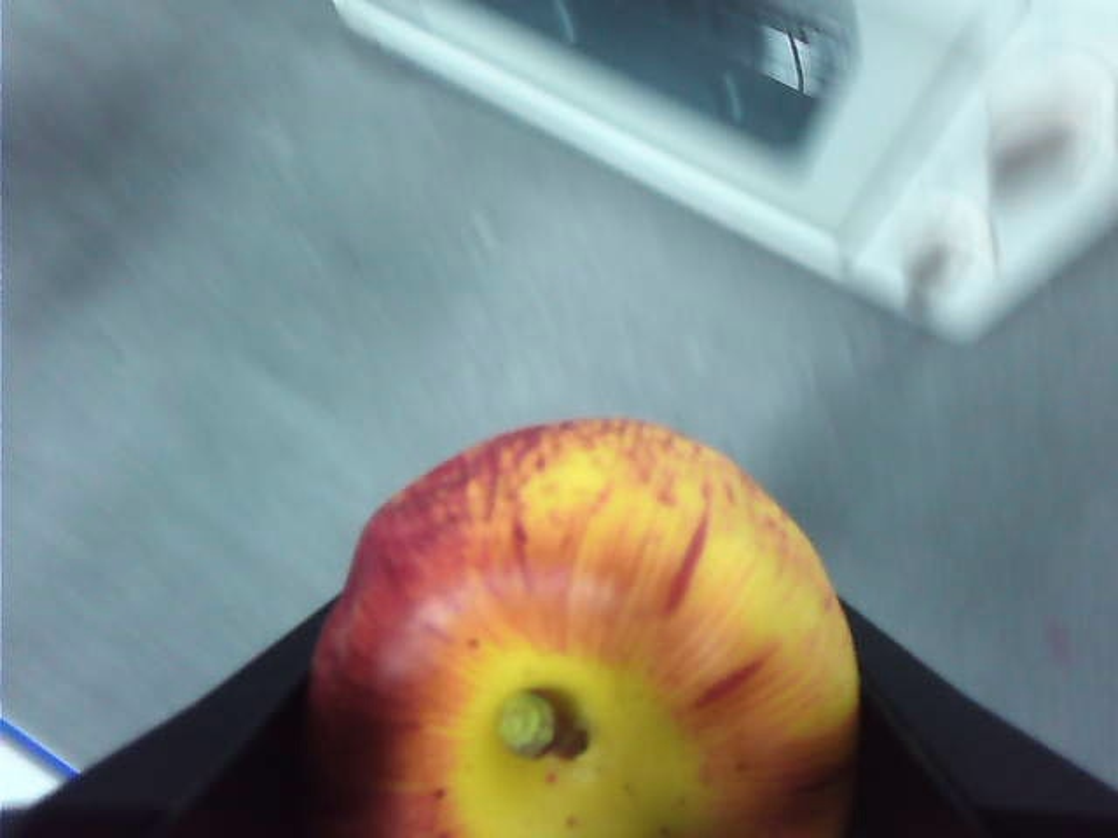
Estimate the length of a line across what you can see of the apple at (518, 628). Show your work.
Real size: about 5.7 cm
Edge pixels: (324, 628), (848, 628)
Size in pixels = 848 - 324 = 524 px
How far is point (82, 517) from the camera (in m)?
0.359
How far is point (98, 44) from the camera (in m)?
0.448
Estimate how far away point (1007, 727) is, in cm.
8.0
